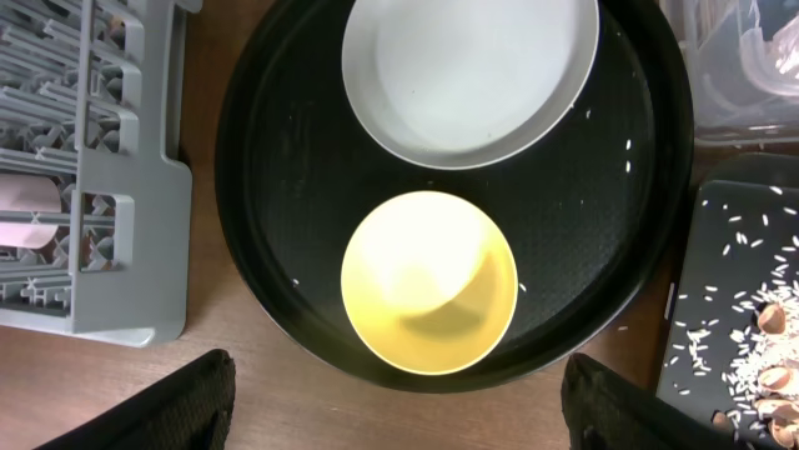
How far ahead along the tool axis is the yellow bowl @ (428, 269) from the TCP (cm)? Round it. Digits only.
19

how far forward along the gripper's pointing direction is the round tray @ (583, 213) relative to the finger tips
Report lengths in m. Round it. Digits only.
0.19

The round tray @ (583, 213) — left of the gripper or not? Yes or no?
no

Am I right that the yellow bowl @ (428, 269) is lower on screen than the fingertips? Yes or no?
no

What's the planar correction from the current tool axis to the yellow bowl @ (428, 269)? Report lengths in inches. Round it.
right 1 and down 3

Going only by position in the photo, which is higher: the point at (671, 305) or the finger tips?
the point at (671, 305)

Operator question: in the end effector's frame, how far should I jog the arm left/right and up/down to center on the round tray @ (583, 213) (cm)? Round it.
right 13 and down 4

